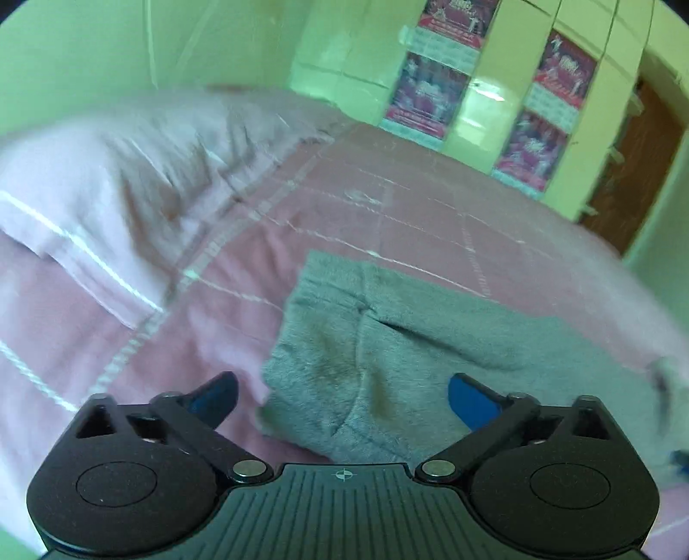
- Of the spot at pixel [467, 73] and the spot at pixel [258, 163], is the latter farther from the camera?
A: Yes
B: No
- B
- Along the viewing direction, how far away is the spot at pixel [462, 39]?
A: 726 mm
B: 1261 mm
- B
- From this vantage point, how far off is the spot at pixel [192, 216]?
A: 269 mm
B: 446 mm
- A
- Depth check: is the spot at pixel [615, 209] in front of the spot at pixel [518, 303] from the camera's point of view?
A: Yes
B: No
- B
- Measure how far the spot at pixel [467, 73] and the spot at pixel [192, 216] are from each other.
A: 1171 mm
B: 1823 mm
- B
